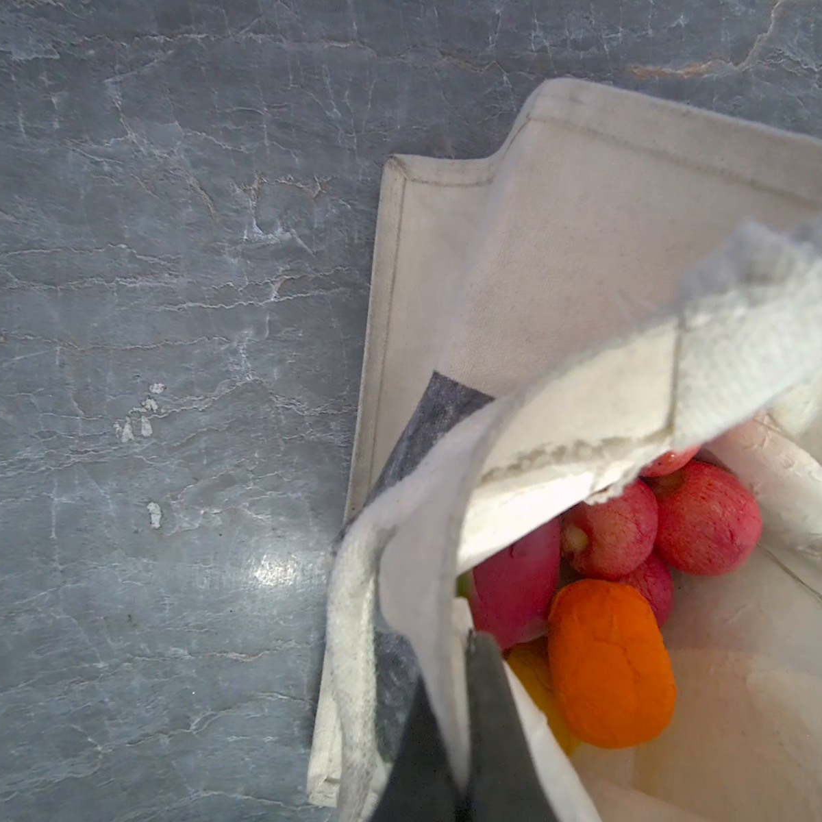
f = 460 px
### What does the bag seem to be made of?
It seems to be made of cream-coloured canvas or a similar fabric.

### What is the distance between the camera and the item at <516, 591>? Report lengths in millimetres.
221mm.

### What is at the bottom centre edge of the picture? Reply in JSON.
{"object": "dark gripper jaws"}

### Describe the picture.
A dark gripper is at the edge of an open cream cloth bag holding red, pink, orange and yellow fruit-like items, on a grey stone-look surface.

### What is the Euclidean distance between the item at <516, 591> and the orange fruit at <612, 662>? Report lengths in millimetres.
52mm.

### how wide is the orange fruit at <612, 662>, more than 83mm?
Nope.

